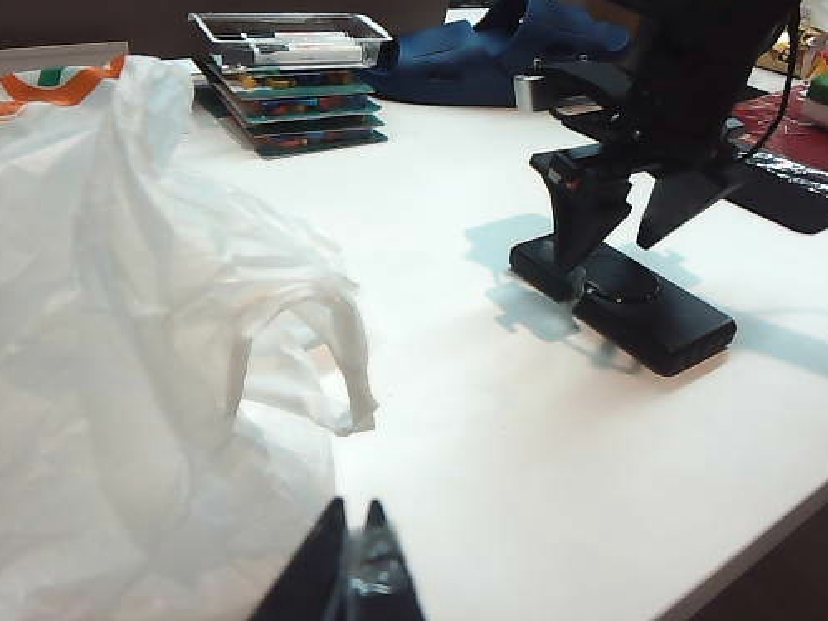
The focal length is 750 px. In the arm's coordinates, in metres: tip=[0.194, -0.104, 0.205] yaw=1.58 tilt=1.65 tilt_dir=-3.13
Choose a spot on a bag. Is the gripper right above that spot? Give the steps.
Bag: at (82, 324)
Going straight down, the gripper lands: below the image
Gap right in the image: about -0.104 m
Gap up in the image: about 0.142 m
Image right, in the arm's axes = (cos(yaw), sin(yaw)) = (cos(1.58), sin(1.58)) = (-0.009, 1.000)
Image up, in the arm's axes = (-sin(yaw), cos(yaw)) = (-1.000, -0.009)
Move = gap right * image right + gap up * image up = -0.104 * (-0.009, 1.000) + 0.142 * (-1.000, -0.009) = (-0.141, -0.105) m
Goal = tip + move = (0.194, -0.104) + (-0.141, -0.105) = (0.053, -0.209) m
Length of the move = sqrt((-0.141)^2 + (-0.105)^2) = 0.176 m
Lined up (within 0.02 m)? 0.176 >= 0.02, so no
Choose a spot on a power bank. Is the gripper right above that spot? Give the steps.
Power bank: at (636, 299)
Going straight down, the gripper lands: below the image
Gap right in the image: about 0.144 m
Gap up in the image: about 0.342 m
Image right, in the arm's axes = (cos(yaw), sin(yaw)) = (cos(1.58), sin(1.58)) = (-0.009, 1.000)
Image up, in the arm's axes = (-sin(yaw), cos(yaw)) = (-1.000, -0.009)
Move = gap right * image right + gap up * image up = 0.144 * (-0.009, 1.000) + 0.342 * (-1.000, -0.009) = (-0.343, 0.141) m
Goal = tip + move = (0.194, -0.104) + (-0.343, 0.141) = (-0.149, 0.037) m
Length of the move = sqrt((-0.343)^2 + 0.141^2) = 0.371 m
Lined up (within 0.02 m)? 0.371 >= 0.02, so no
